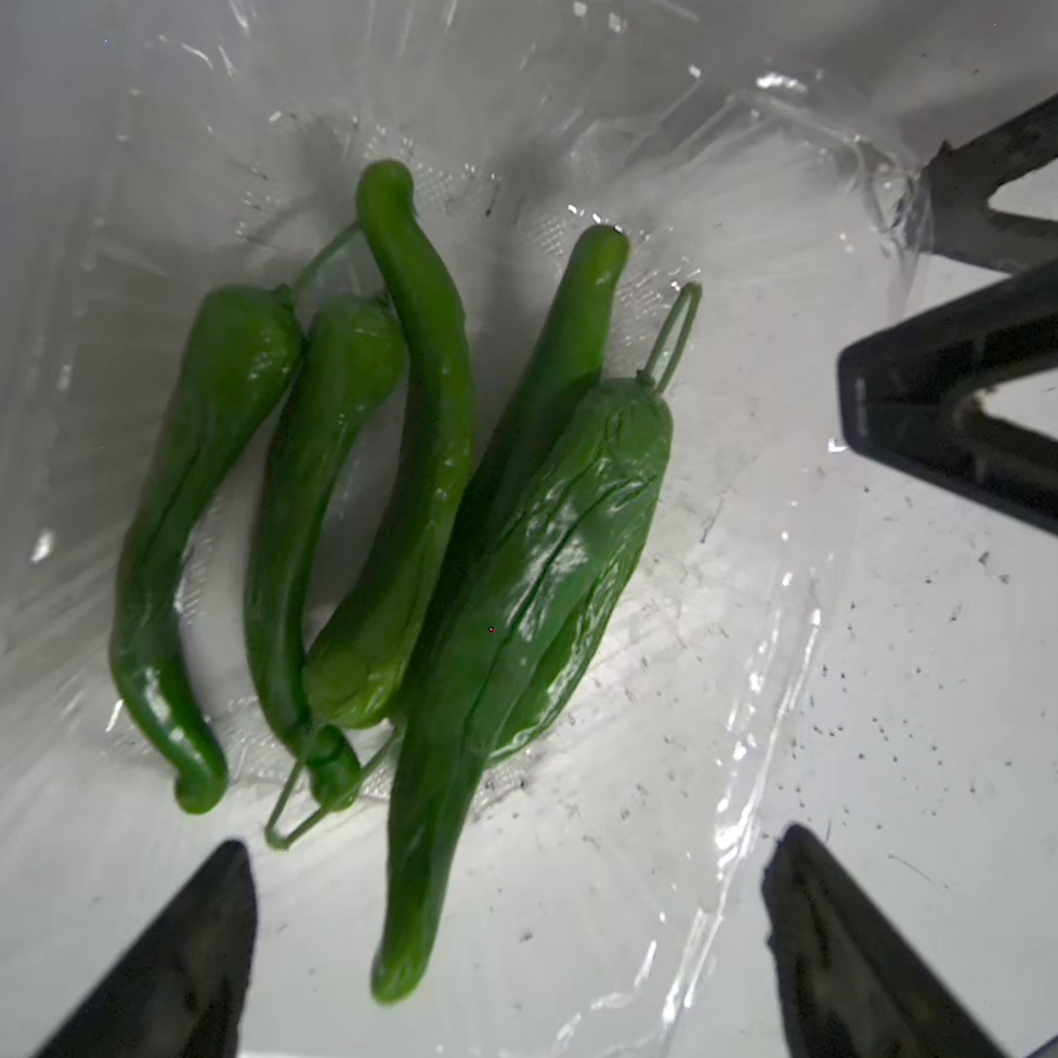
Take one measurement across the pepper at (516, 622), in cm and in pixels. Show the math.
True size ≈ 13.2 cm
Opposite edges: (387, 871), (693, 283)
Size in the image = √((693 − 387)² + (871 − 283)²) = 663 px
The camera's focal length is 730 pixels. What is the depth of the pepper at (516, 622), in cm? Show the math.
Depth = focal length × true size / size in the image = 730 × 13.2 / 663 = 14.5 cm
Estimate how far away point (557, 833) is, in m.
0.183
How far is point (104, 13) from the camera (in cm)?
13.4
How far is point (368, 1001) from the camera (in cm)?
17.7
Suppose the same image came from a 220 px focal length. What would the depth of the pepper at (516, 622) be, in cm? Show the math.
Depth = focal length × true size / size in the image = 220 × 13.2 / 663 = 4.4 cm
